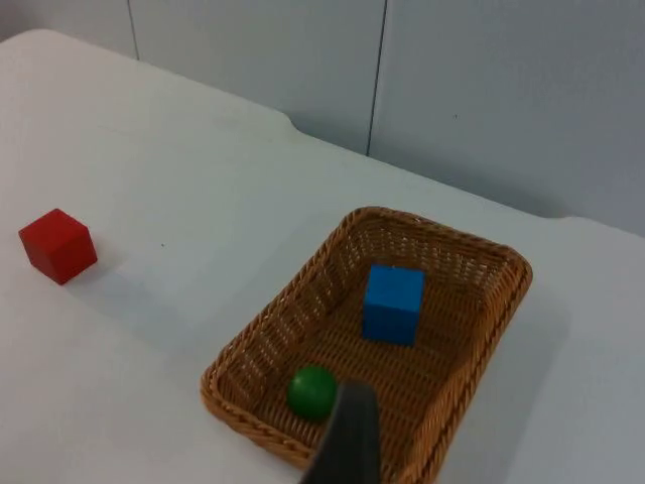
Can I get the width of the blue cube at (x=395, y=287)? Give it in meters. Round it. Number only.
0.05

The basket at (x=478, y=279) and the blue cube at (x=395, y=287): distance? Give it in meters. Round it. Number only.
0.11

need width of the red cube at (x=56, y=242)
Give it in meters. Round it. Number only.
0.07

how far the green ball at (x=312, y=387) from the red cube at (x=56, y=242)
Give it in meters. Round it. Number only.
0.30

